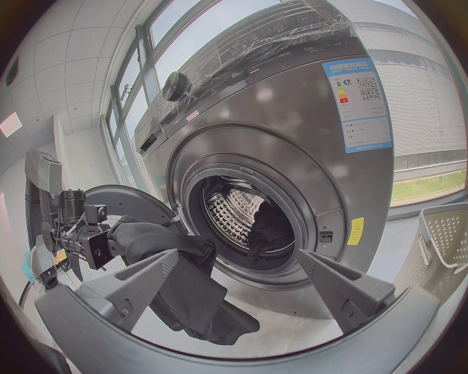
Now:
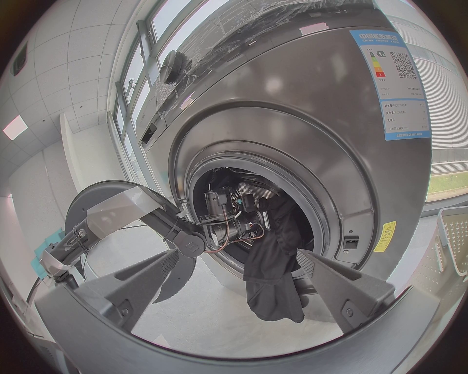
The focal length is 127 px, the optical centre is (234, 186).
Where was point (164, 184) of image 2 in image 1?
[158, 189]
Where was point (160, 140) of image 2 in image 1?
[159, 149]
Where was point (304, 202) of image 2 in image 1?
[284, 204]
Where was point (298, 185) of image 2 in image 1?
[279, 190]
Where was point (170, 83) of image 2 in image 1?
[172, 101]
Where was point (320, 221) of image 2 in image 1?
[298, 220]
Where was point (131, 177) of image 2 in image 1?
[122, 181]
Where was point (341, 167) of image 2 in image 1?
[313, 175]
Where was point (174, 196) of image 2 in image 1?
[170, 201]
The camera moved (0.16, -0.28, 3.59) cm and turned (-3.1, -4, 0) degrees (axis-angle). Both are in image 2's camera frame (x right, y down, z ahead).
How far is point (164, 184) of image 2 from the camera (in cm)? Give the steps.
Same point in image 1: (158, 189)
Lens distortion: too large to triangulate
Depth by eye ≈ 36.0 cm
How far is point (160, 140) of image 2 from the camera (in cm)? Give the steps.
Same point in image 1: (159, 149)
Lens distortion: too large to triangulate
Depth by eye ≈ 26.0 cm
